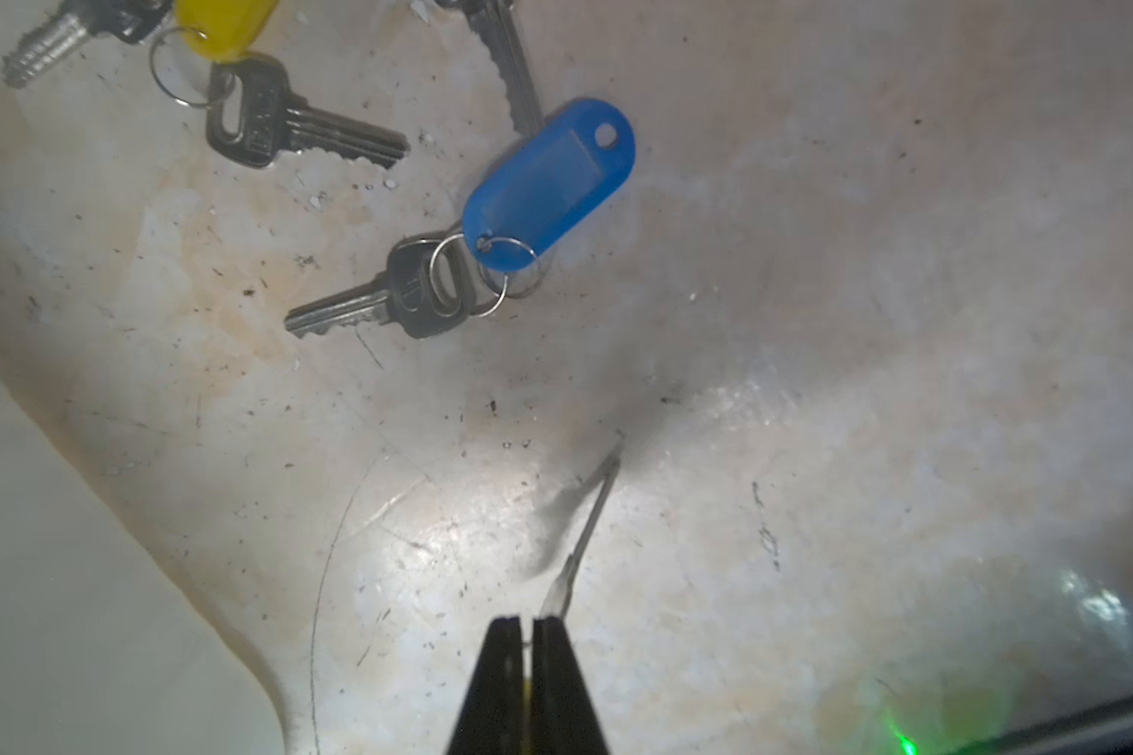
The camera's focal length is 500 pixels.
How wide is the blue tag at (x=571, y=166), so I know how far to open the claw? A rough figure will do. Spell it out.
Two centimetres
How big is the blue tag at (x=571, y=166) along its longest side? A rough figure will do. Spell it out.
Five centimetres
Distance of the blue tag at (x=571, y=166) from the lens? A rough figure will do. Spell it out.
Twelve centimetres
